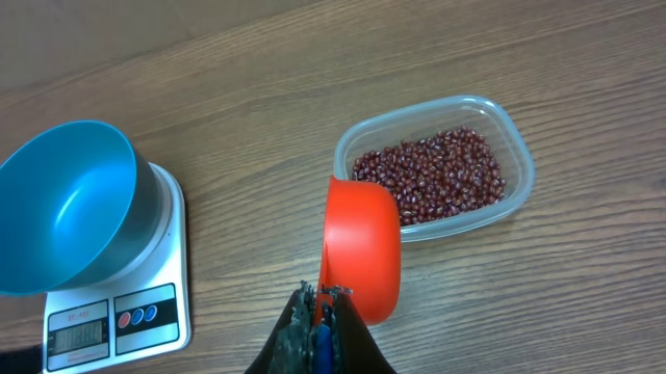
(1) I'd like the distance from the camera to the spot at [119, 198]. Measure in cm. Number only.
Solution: 36.7
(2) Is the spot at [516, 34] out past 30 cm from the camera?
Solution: yes
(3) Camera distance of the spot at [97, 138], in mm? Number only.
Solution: 346
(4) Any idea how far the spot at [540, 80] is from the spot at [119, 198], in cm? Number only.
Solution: 48.9
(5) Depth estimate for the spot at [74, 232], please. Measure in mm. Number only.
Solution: 362
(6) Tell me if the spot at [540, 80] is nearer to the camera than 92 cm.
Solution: yes
